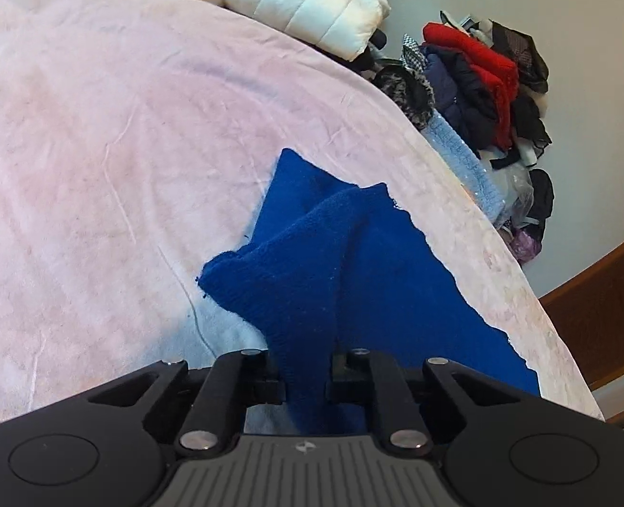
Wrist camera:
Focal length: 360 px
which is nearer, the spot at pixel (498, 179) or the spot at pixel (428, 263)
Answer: Going with the spot at pixel (428, 263).
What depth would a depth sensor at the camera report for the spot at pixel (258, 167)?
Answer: Its depth is about 10.5 in.
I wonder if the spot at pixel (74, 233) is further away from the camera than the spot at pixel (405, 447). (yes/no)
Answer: yes
